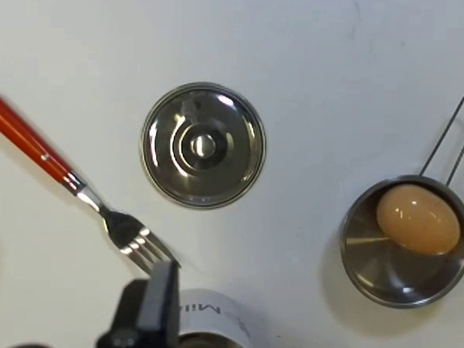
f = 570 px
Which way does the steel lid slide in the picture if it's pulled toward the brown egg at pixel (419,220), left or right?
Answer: right
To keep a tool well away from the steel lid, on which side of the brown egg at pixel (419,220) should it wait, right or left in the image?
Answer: right
